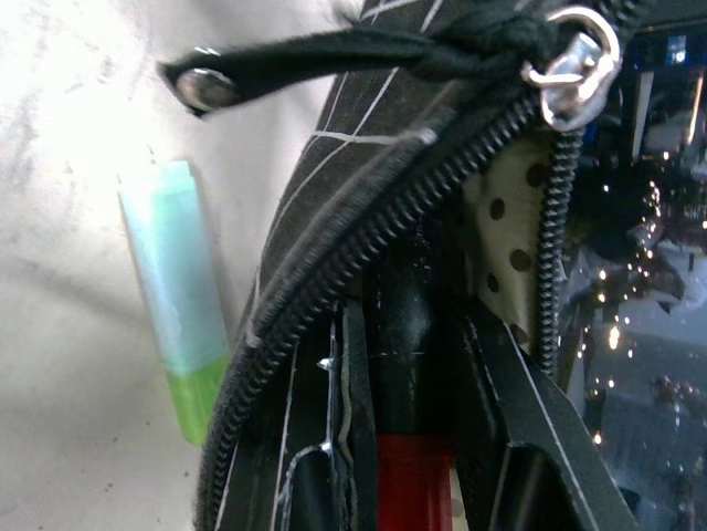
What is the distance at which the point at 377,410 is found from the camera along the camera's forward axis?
8.0 cm

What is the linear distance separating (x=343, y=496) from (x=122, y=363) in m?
0.13

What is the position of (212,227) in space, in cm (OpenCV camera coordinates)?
(-5.7, -1.6, 18.2)

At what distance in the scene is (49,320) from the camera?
0.14 metres

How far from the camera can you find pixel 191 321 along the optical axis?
174 millimetres

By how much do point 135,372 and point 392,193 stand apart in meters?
0.14

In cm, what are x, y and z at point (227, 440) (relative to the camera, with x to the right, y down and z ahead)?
(-1.8, 2.7, 6.6)

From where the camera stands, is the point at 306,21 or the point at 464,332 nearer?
the point at 464,332

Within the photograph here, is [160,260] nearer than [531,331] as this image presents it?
No

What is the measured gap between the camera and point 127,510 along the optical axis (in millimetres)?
164

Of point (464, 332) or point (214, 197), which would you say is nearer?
point (464, 332)

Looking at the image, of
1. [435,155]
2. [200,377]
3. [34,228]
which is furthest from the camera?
[200,377]

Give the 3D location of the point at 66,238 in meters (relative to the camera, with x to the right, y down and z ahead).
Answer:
(-0.089, -0.009, 0.137)

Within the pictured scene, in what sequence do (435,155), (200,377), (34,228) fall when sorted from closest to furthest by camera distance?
(435,155) → (34,228) → (200,377)

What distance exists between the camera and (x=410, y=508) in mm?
78

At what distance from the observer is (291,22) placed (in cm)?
20.8

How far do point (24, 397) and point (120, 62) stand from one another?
4.40 inches

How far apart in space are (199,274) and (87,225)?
47mm

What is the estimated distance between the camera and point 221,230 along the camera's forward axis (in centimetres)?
18.7

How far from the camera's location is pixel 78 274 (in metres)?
0.14

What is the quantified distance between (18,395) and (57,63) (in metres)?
0.10

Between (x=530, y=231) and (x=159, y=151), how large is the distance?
13.6cm

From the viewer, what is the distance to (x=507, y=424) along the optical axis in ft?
0.19
